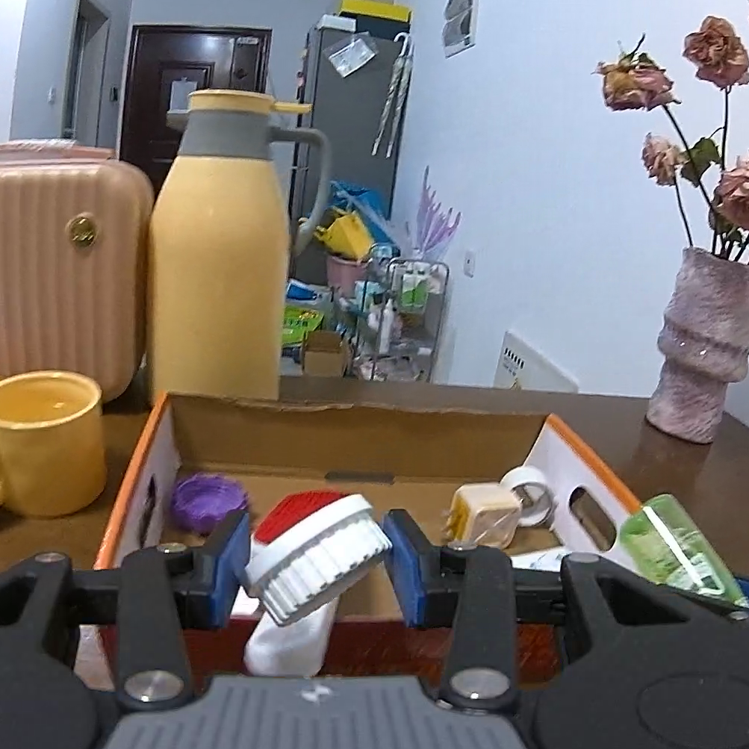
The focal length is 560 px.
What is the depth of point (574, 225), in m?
1.283
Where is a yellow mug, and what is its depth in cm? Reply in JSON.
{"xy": [41, 439], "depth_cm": 34.1}
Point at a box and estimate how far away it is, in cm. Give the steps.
Position in the image: (327, 355)
Edges: (302, 353), (349, 353)
Apparent size = 349 - 302 = 47 px
Physical size ≈ 19.0 cm
Depth = focal length · physical size / apparent size = 560 · 19.0 / 47 = 226.4 cm
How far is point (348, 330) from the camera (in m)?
2.586
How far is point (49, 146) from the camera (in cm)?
48.6
